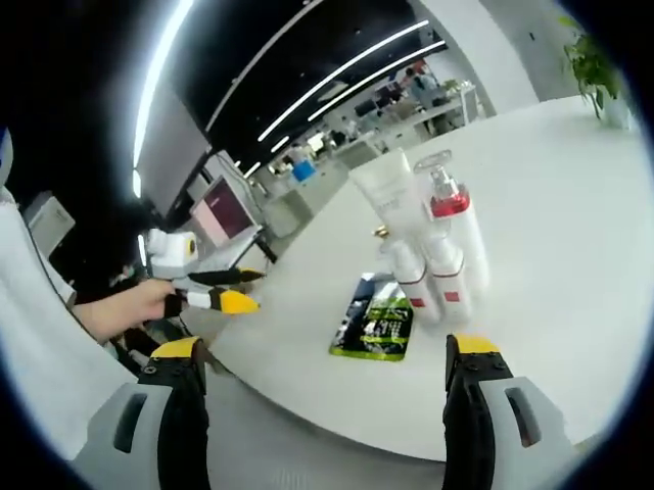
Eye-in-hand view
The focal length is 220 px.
How much distance separates the camera from the spot at pixel x=347, y=333 (centimetres)? A rough figure will do. Return JSON.
=> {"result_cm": 29}
Guess how far the spot at pixel x=332, y=368 is from the lens. Use centimetres. A rough figure will do. Return JSON.
=> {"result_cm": 26}
How far back from the lens is the spot at pixel x=175, y=149 (centimetres)? A rough figure will do. Return JSON.
=> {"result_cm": 57}
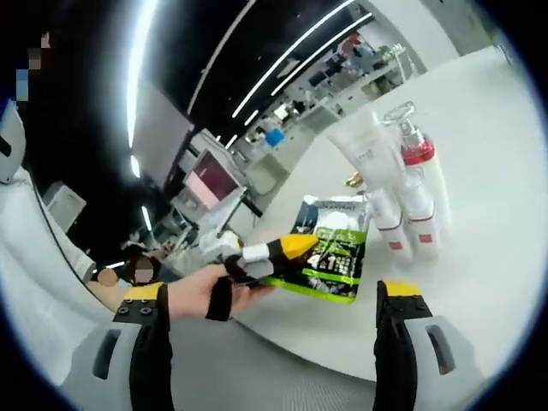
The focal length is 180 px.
How much distance separates the camera from the spot at pixel x=156, y=167 (centimetres)? A rough figure will do. Return JSON.
=> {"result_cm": 81}
Guess how far the spot at pixel x=223, y=128 is from the lens. Use centimetres. A rough figure will do. Return JSON.
=> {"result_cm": 456}
How far back from the lens is the spot at pixel x=342, y=62 (centimetres)? A rough figure will do. Return JSON.
=> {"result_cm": 318}
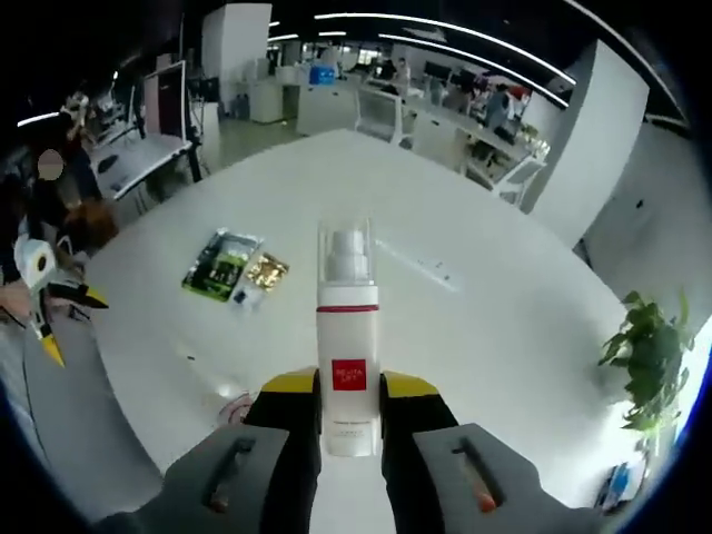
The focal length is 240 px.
How much distance separates the camera from the spot at pixel x=272, y=138 (centimetres)? A rough figure will do. Return JSON.
=> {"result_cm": 257}
Guess how far the spot at pixel x=176, y=147 is from the lens. Use centimetres. A rough figure will do. Return JSON.
=> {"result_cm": 44}
How far back from the lens is the spot at pixel x=170, y=226 (centimetres)? A rough figure will do. Return JSON.
=> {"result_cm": 44}
